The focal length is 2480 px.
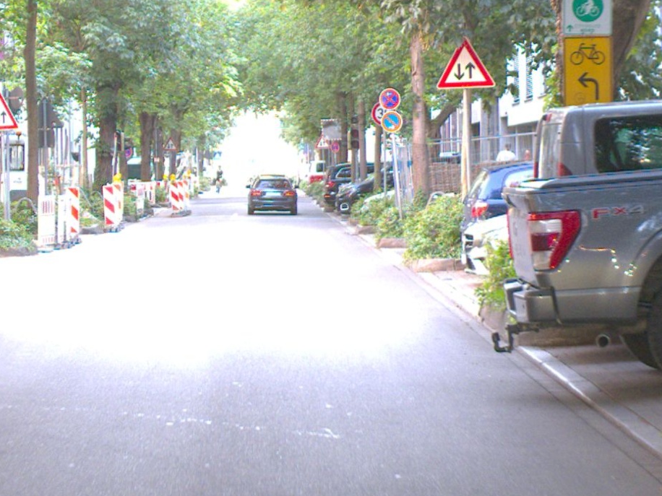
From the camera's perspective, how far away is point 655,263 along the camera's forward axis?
16020mm

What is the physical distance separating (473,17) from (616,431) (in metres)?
20.7

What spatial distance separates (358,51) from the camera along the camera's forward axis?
68.5m

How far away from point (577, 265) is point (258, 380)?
106 inches

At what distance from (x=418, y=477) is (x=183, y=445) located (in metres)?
1.76

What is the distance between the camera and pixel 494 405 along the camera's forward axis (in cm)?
1606

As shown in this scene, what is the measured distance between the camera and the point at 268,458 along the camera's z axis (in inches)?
515

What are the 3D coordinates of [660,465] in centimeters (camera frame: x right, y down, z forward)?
(173, 113, 1304)

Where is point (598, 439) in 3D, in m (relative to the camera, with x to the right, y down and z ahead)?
(1.52, 1.09, 14.21)

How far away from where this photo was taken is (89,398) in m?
16.3

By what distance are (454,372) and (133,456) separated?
5.71m

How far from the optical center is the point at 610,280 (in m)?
16.0

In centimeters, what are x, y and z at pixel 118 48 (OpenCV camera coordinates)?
(-624, -584, 7254)

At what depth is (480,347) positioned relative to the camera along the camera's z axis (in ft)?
68.2

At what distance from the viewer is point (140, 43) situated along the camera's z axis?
231 ft

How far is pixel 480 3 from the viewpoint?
35.0 m
